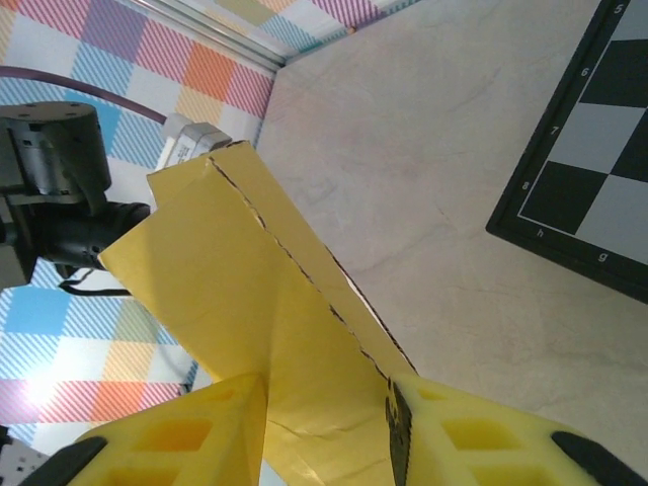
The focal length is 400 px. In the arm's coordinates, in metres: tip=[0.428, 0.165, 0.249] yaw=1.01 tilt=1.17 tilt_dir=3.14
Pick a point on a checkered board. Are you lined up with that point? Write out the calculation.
Checkered board: pixel (572, 207)
Spot straight below the gripper: (325, 394)
Error right in the image ≈ 0.008 m
Error up in the image ≈ 0.115 m
Image right, in the arm's axes = (cos(yaw), sin(yaw)) = (cos(1.01), sin(1.01)) = (0.532, 0.847)
Image up, in the arm's axes = (-sin(yaw), cos(yaw)) = (-0.847, 0.532)
Move = error right × image right + error up × image up = 0.008 × (0.532, 0.847) + 0.115 × (-0.847, 0.532) = (-0.093, 0.068) m
Goal = tip + move = (0.428, 0.165) + (-0.093, 0.068) = (0.335, 0.233) m
Distance to move = √((-0.093)² + 0.068²) = 0.115 m
Lined up (within 0.02 m)? 0.115 ≥ 0.02, so no
